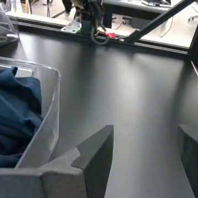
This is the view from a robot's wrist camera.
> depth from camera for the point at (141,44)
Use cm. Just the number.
58
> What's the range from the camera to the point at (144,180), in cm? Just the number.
24
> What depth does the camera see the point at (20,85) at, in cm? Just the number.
22
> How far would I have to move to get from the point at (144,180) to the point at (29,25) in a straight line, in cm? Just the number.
59
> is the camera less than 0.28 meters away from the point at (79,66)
No.
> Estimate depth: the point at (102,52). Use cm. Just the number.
54
